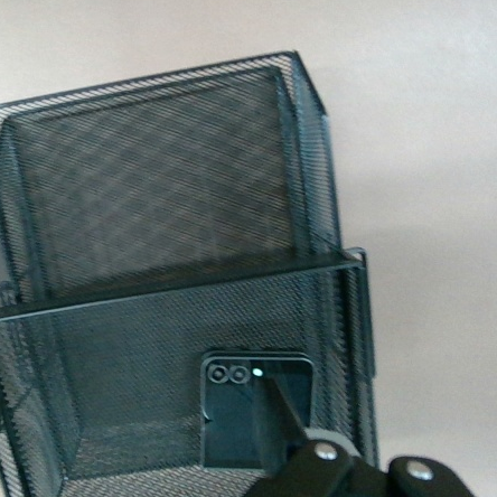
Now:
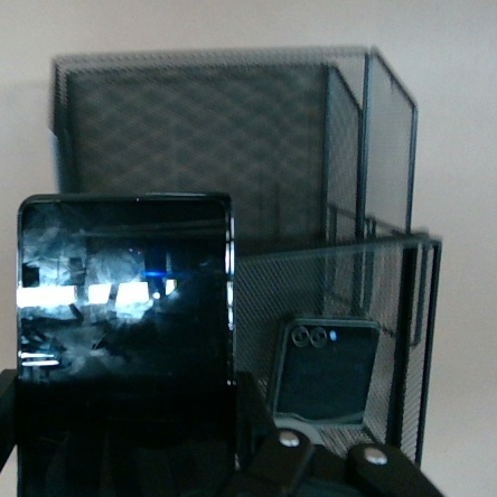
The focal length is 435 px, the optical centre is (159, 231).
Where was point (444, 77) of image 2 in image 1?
[421, 62]
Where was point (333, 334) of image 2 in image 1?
[257, 369]
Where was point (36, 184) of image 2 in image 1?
out of view
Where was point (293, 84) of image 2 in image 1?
[238, 95]
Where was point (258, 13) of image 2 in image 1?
[189, 29]
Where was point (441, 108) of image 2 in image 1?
[422, 96]
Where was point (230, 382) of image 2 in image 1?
on the gripper
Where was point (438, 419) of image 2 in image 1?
[473, 451]
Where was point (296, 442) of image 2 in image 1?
on the gripper
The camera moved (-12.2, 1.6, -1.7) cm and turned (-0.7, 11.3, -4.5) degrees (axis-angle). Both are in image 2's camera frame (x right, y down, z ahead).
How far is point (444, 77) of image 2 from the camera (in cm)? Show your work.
Match in image 1: (421, 62)
Lens distortion: small
Without the rotation = (421, 62) rotated by (0.7, -11.3, 4.5) degrees = (327, 88)
Shift in x = 327 - 444 = -117 px
Pixels from centre = 327 - 159 = 168 px
Depth = (focal length · move right - pixels from centre · move ahead) / shift = (435 · (-12.2) - 168 · (-1.7)) / (-117) = (-5307 - (-285.6)) / (-117) = -5021.4 / (-117) = 42.9 cm
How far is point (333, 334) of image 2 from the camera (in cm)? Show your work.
Match in image 1: (257, 369)
Lens distortion: small
Without the rotation = (257, 369) rotated by (0.7, -11.3, 4.5) degrees = (159, 364)
Shift in x = 159 - 333 = -174 px
Pixels from centre = 159 - 159 = 0 px
Depth = (focal length · move right - pixels from centre · move ahead) / shift = (435 · (-12.2) - 0 · (-1.7)) / (-174) = (-5307 - 0) / (-174) = -5307 / (-174) = 30.5 cm
